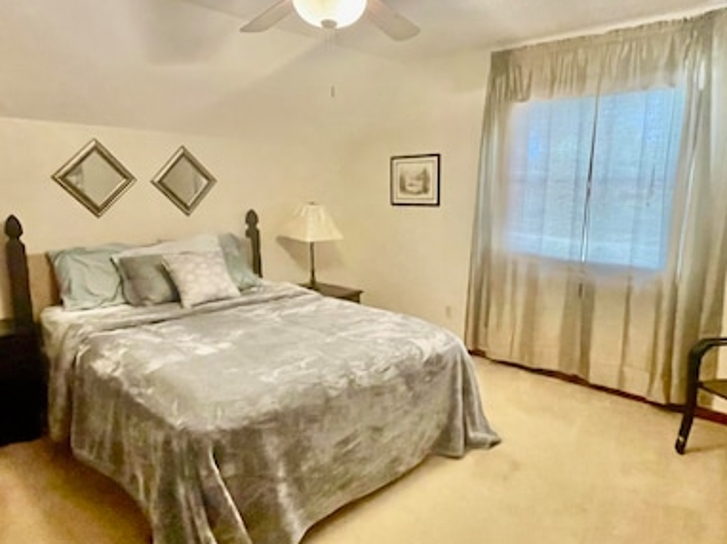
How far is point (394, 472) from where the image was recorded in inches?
87.1

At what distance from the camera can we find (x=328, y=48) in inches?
132

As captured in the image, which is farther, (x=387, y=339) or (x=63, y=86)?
(x=63, y=86)

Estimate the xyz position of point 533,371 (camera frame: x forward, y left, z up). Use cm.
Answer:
(357, -124, -73)

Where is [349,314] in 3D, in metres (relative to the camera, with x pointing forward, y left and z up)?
(2.73, 0.08, -0.24)

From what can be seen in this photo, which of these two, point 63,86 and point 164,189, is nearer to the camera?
point 63,86

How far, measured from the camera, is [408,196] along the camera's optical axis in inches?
166

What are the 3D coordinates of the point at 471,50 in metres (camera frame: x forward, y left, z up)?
(3.59, -0.78, 1.59)

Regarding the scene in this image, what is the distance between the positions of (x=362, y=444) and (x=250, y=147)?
2.71m

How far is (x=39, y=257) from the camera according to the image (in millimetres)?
3012

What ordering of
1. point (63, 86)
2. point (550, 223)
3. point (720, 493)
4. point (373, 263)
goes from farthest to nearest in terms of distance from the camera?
point (373, 263)
point (550, 223)
point (63, 86)
point (720, 493)

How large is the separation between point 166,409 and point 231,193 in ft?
8.01

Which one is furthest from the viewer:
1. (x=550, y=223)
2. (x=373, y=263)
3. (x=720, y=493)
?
(x=373, y=263)

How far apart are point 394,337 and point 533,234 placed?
1621 mm

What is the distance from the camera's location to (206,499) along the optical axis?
162 cm

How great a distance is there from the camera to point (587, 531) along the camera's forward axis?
1.95 metres

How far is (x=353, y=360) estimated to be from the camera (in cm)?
209

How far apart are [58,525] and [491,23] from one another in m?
3.34

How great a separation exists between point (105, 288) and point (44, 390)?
64cm

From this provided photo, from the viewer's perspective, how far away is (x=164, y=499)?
5.46 ft

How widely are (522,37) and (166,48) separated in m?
2.22

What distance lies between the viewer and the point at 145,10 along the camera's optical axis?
8.52 feet
